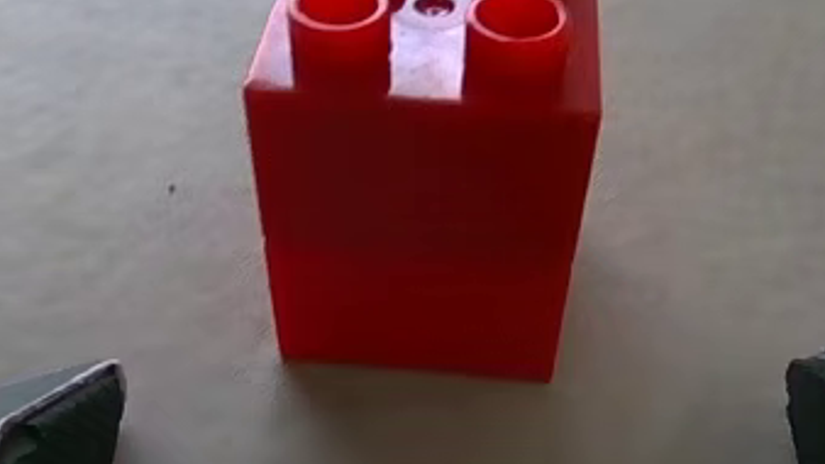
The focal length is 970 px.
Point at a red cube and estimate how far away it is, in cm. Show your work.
Pixel: (430, 140)
Opposite edges: (247, 126), (593, 147)
Size in the image = sqrt((593 - 247)^2 + (147 - 126)^2) = 347 px
Actual size: about 3.1 cm
Distance = focal length * actual size / size in the image = 970 * 3.1 / 347 = 8.7 cm
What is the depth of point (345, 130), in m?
0.088
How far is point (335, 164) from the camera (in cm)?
9.1
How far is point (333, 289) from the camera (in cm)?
10.2
